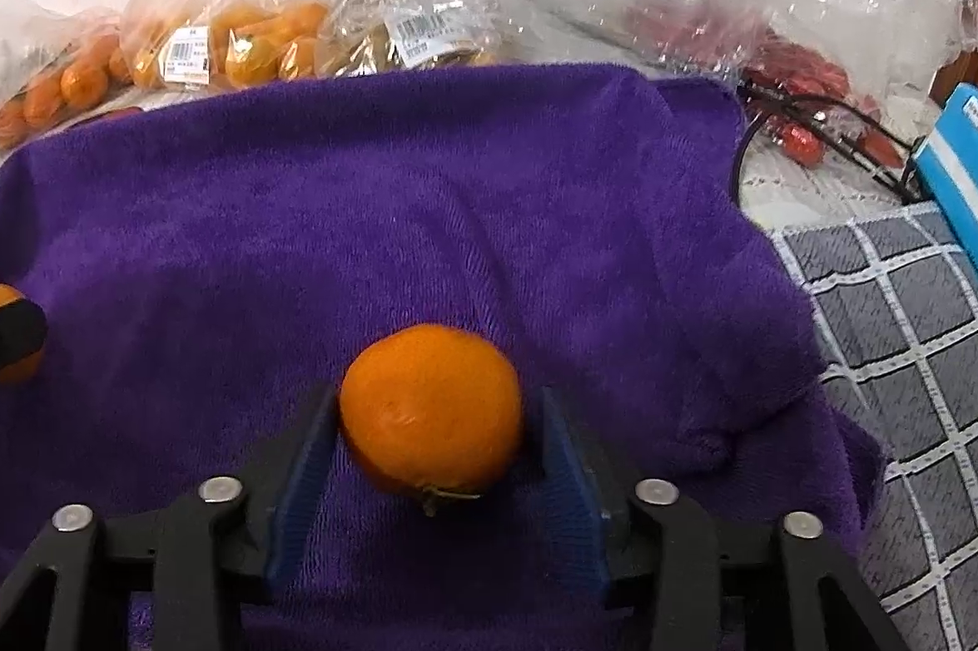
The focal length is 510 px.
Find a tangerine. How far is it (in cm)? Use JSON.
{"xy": [434, 416], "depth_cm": 9.7}
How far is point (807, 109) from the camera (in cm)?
20.4
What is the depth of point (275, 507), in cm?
6.9
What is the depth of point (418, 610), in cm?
10.2
